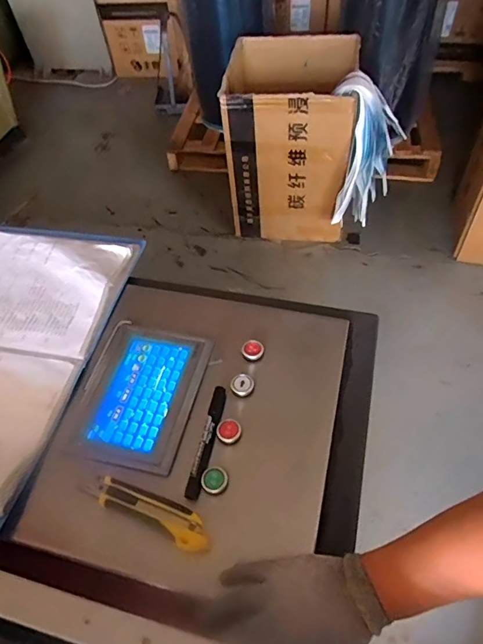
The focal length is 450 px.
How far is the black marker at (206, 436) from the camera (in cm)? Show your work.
Edge pixels: (222, 387), (190, 500)
Physical size across the line of sight ≈ 14.0 cm
Size in pixels = √((222 − 190)² + (500 − 387)²) = 117 px
Distance from the camera = focal length × physical size ÷ size in pixels = 450 × 14.0 ÷ 117 = 53.8 cm
